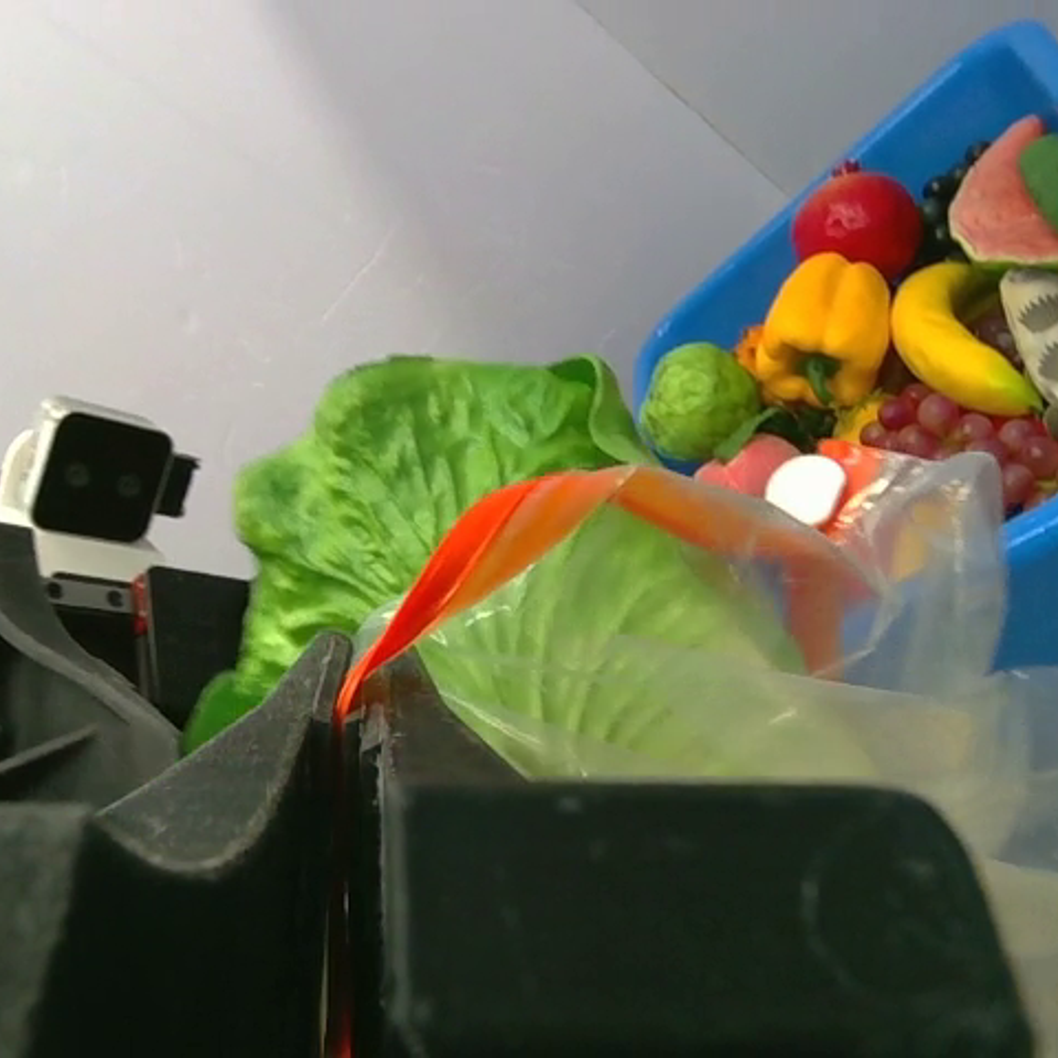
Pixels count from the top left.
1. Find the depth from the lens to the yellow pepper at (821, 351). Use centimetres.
54.8cm
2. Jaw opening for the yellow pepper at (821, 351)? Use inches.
2.7in
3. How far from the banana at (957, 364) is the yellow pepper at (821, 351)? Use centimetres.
7.5cm
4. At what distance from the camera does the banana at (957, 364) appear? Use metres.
0.491m
